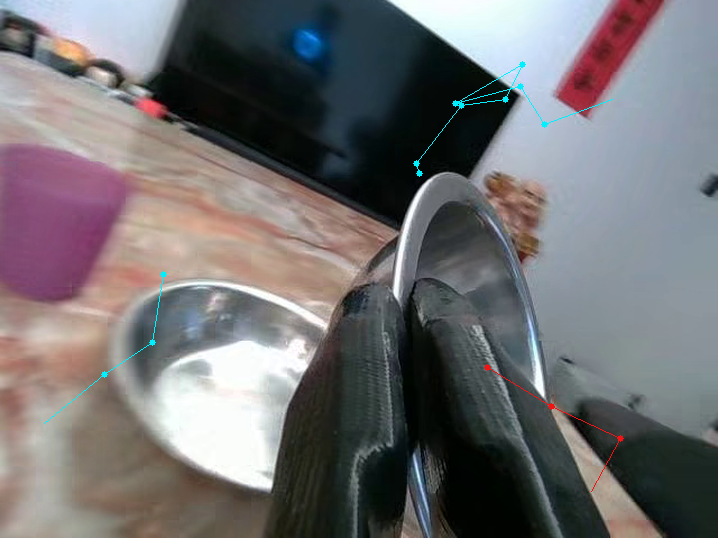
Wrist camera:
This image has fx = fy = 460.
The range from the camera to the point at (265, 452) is 0.25m.
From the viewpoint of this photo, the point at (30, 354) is 0.25m away.
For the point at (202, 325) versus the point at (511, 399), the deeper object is the point at (202, 325).
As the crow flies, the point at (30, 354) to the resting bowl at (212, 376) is 0.10m.
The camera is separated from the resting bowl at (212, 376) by 0.28m.
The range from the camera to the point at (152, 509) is 0.21m.
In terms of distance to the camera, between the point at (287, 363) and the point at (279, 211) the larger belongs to the point at (279, 211).
